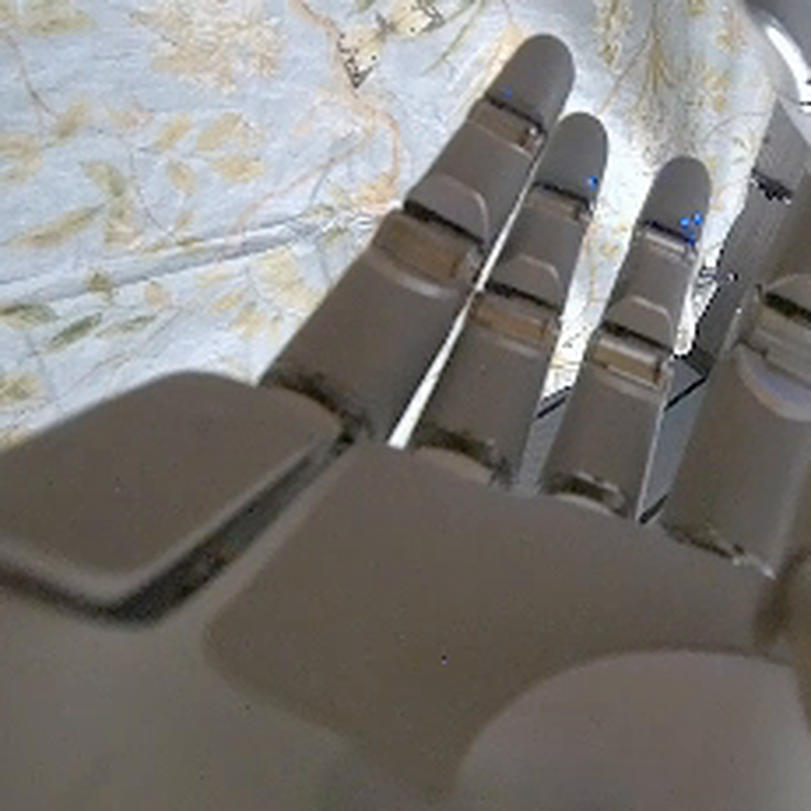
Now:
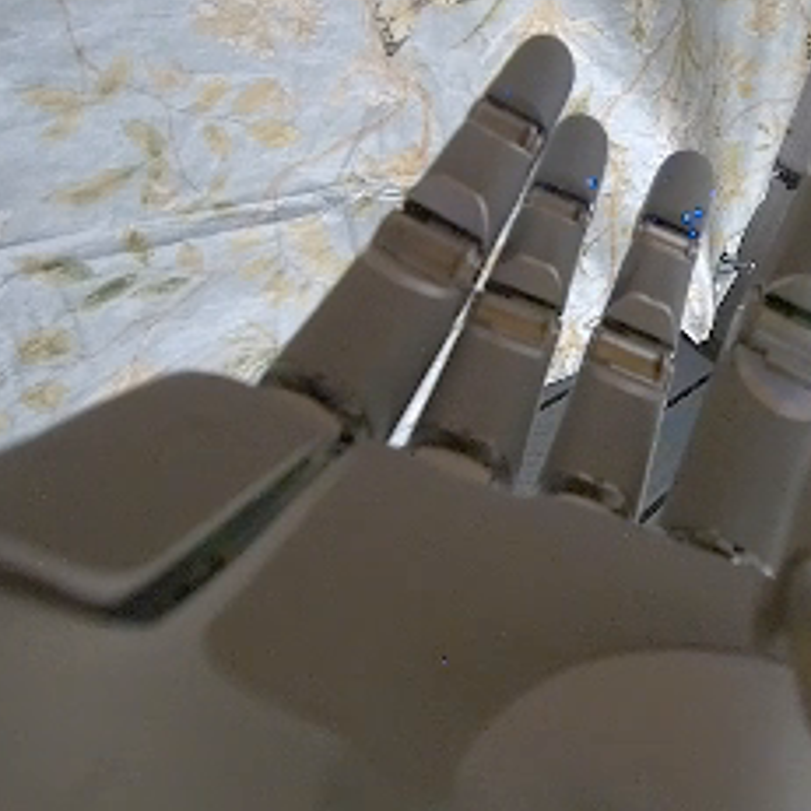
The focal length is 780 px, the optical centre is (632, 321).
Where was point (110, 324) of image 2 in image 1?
[76, 365]
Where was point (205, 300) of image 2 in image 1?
[174, 336]
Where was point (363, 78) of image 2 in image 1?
[329, 110]
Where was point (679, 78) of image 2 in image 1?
[650, 97]
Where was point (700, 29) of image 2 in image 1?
[670, 47]
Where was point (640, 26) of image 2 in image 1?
[610, 47]
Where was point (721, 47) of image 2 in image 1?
[693, 63]
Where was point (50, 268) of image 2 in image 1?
[12, 312]
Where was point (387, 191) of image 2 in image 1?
[359, 218]
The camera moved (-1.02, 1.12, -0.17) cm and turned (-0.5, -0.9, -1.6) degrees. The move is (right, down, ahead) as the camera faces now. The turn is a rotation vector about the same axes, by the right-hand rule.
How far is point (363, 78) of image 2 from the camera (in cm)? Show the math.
Match in image 1: (329, 110)
Lens distortion: small, but non-square pixels can throw off triangulation
Depth ~ 59.1 cm
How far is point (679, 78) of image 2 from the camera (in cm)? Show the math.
Match in image 1: (650, 97)
Lens distortion: small, but non-square pixels can throw off triangulation
Depth ~ 84.3 cm
